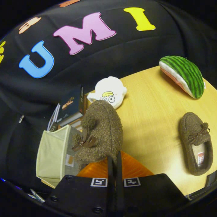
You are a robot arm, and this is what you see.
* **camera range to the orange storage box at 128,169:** 8.5 centimetres.
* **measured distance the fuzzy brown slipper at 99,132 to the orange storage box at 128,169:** 7.3 centimetres.
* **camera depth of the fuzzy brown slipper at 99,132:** 14.1 centimetres.
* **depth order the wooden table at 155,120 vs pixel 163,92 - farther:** Pixel 163,92.
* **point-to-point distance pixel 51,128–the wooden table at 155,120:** 56.5 centimetres.
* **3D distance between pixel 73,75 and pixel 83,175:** 76.9 centimetres.
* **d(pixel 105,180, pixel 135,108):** 40.3 centimetres.
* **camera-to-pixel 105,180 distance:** 6.1 centimetres.
